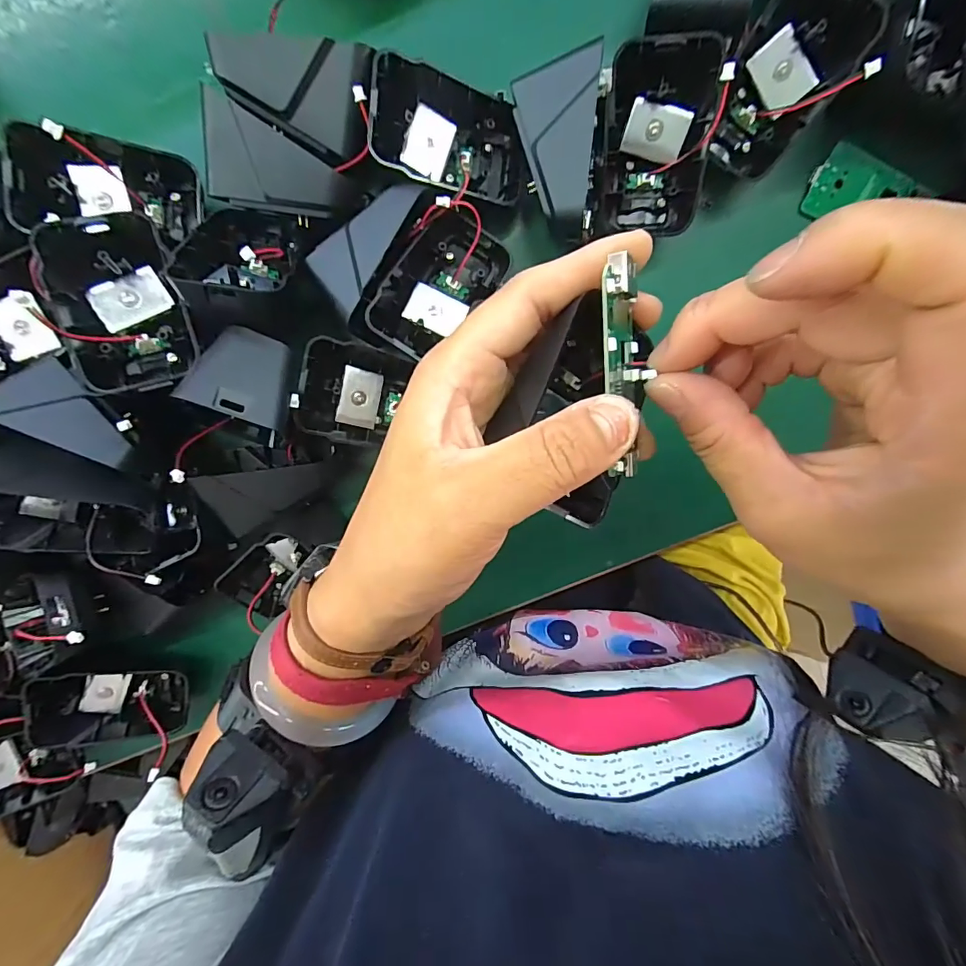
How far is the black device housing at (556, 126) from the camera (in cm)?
19.9
